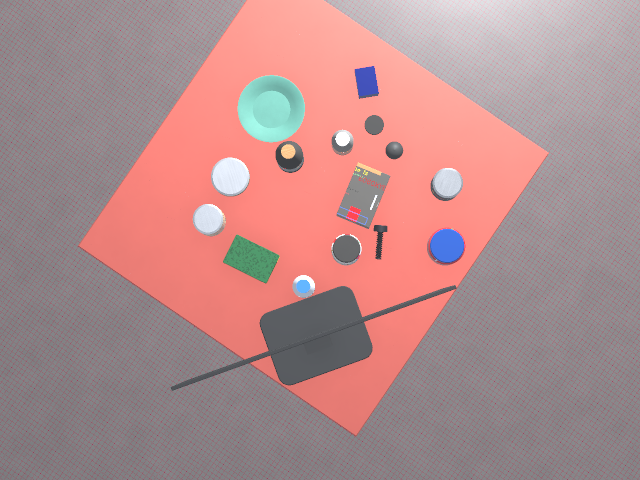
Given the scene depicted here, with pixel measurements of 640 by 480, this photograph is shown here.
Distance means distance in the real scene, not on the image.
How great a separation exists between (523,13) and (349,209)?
3.715 ft

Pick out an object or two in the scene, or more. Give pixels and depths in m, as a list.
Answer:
- can [209,220]: 4.658 m

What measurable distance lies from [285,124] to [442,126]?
0.35 m

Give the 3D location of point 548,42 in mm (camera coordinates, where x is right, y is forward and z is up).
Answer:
(594, 5599, 513)

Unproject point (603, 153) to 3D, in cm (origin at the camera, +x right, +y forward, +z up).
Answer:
(73.5, 558.8, 22.4)

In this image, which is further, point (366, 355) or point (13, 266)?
point (13, 266)

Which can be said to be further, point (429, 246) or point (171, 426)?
point (171, 426)

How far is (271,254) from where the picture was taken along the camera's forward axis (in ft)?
15.58

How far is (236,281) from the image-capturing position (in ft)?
15.66

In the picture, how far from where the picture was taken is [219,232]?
4742mm

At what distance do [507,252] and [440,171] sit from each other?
966 mm

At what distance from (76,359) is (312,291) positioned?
1.11 m

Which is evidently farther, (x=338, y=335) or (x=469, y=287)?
(x=469, y=287)

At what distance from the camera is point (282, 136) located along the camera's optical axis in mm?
4767

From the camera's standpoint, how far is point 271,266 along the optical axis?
474.7 cm

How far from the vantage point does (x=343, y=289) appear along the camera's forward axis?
476.2 centimetres

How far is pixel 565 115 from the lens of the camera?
5.59 meters

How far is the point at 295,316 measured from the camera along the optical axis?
476.1 cm
